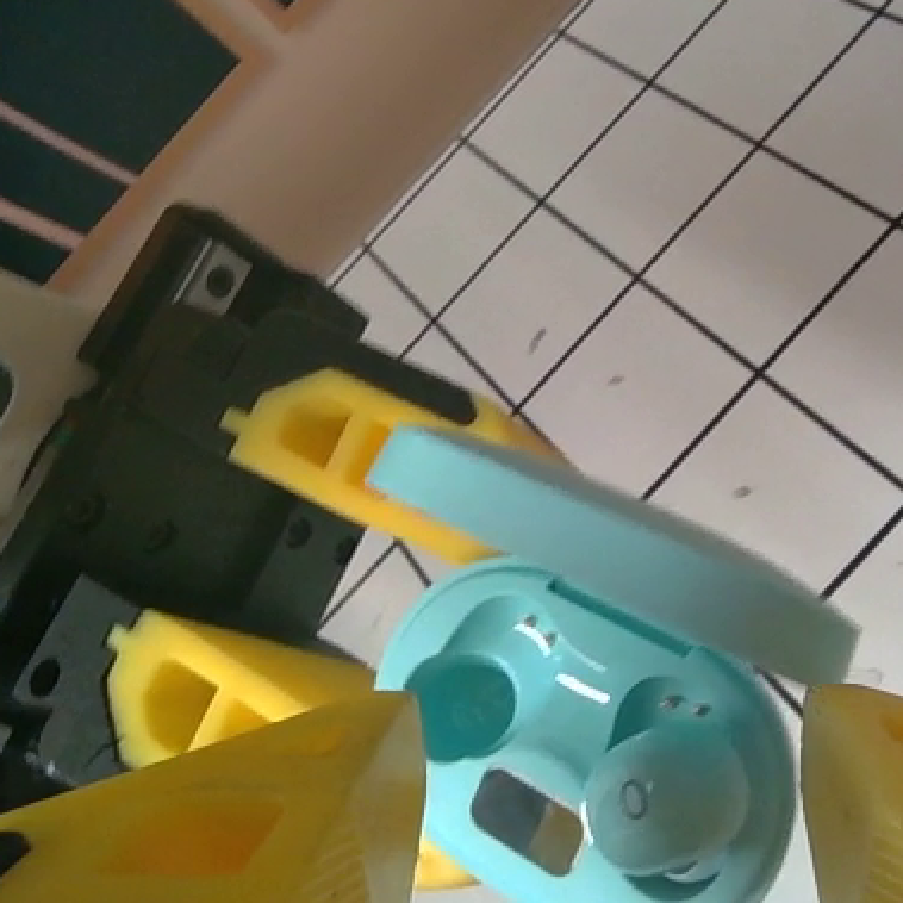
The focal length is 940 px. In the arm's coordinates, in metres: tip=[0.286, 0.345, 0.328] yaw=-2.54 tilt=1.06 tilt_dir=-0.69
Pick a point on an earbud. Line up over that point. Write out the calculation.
Earbud: pixel (665, 806)
Going straight down, the gripper lands at: (672, 757)
Error right in the image ≈ -0.002 m
Error up in the image ≈ -0.005 m
Image right, in the arm's axes = (cos(yaw), sin(yaw)) = (cos(-2.54), sin(-2.54)) = (-0.824, -0.566)
Image up, in the arm's axes = (-sin(yaw), cos(yaw)) = (0.566, -0.824)
Move = error right × image right + error up × image up = -0.002 × (-0.824, -0.566) + (-0.005) × (0.566, -0.824) = (-0.001, 0.005) m
New position = tip + move = (0.286, 0.345) + (-0.001, 0.005) = (0.285, 0.350) m
Length of the move = √((-0.001)² + 0.005²) = 0.005 m
Already lined up (within 0.02 m)? 0.005 < 0.02, so yes
